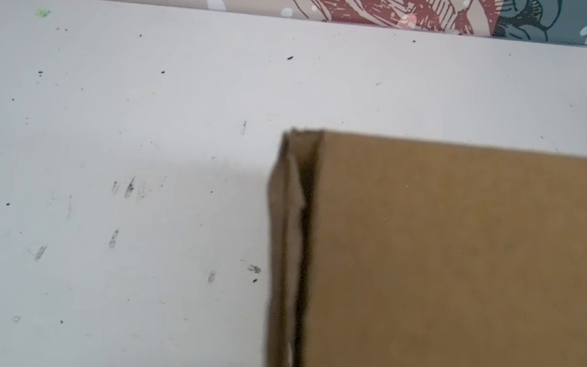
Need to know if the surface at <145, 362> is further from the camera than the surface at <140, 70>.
Nope.
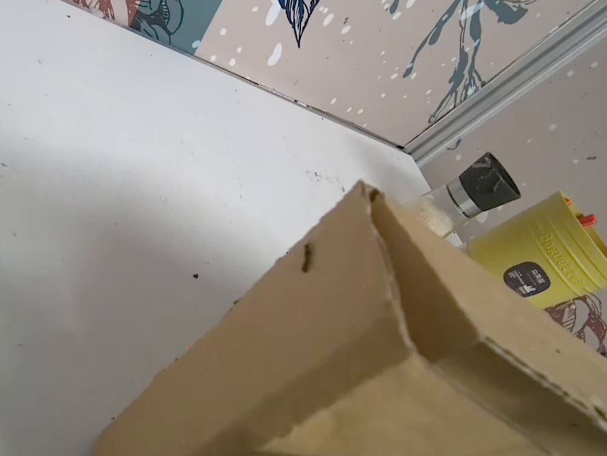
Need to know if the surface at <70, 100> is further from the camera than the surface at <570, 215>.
Nope.
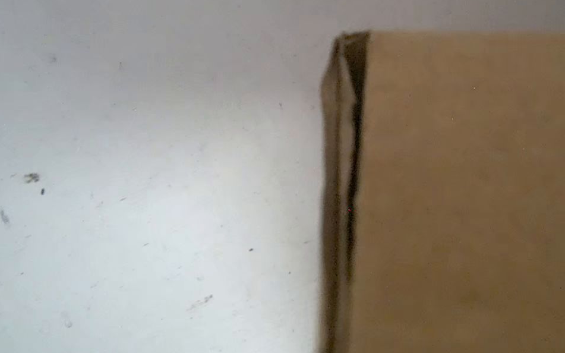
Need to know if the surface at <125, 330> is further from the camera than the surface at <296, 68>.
Yep.
